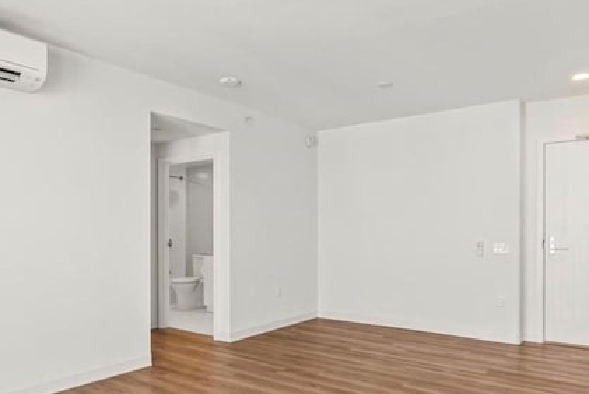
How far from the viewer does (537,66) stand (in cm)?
414

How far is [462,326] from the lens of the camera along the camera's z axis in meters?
5.32

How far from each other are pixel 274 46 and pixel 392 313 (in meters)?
3.65

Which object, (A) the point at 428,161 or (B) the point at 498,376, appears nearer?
(B) the point at 498,376

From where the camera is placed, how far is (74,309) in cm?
334

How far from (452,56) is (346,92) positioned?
1.15m

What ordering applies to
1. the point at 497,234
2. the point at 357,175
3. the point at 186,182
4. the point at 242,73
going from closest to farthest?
the point at 242,73
the point at 497,234
the point at 357,175
the point at 186,182

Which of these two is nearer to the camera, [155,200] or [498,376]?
[498,376]

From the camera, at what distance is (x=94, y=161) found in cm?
357

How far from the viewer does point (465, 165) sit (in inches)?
215

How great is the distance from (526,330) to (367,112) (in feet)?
9.63

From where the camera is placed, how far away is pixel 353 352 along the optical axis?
4.50 meters

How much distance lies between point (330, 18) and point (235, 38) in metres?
0.69

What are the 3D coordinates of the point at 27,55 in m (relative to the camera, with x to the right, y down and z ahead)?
(-1.69, -0.90, 2.86)

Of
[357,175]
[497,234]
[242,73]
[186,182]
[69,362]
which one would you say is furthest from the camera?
[186,182]

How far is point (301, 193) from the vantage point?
6.11m

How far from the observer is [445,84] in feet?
15.0

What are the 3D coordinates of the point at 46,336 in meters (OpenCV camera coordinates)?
(-1.79, 1.00, 3.15)

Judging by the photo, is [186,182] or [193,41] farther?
[186,182]

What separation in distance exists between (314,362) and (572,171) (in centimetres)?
330

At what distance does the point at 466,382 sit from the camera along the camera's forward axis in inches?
145

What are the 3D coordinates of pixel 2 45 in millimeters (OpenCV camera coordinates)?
(-1776, -922, 2731)

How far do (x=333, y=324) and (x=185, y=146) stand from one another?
2836 mm
